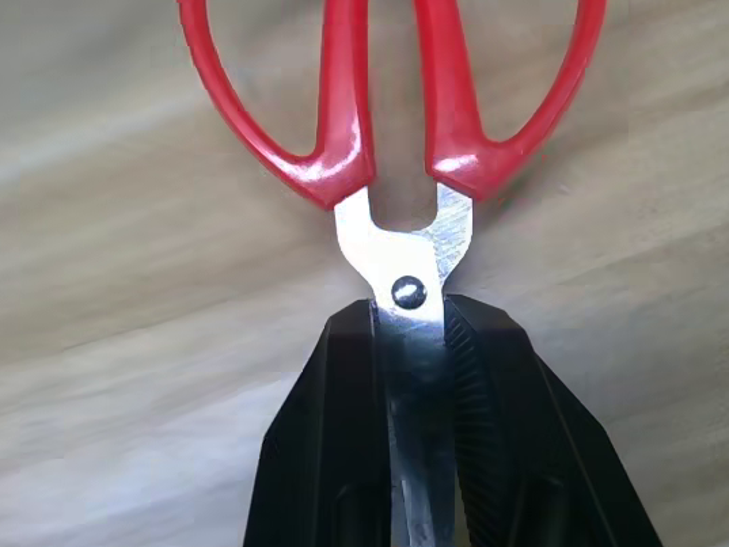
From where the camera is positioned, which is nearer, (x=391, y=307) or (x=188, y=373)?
(x=391, y=307)

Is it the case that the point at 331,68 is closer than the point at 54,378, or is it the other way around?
the point at 331,68

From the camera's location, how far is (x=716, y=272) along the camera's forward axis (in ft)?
0.372

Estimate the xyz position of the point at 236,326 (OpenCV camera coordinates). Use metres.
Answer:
(-0.028, 0.012, 0.120)

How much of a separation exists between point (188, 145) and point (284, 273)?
42 mm

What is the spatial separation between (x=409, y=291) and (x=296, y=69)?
0.217ft

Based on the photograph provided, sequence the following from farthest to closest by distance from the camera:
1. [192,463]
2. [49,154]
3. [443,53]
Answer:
[49,154], [192,463], [443,53]

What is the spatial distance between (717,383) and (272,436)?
93 mm

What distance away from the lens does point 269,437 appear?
6.9 cm

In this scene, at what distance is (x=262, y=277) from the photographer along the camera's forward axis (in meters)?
0.121

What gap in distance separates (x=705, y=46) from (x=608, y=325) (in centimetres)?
7.0

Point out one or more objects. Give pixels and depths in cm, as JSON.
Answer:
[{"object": "scissors", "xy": [346, 121], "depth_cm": 9.4}]

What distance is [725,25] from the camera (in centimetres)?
12.2

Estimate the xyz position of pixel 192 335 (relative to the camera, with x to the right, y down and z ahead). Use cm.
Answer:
(-3.9, 1.4, 12.1)

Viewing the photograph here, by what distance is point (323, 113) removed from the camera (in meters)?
0.095

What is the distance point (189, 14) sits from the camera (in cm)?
9.9

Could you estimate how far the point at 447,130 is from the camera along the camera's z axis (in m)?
0.093

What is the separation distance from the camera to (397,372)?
0.093 meters
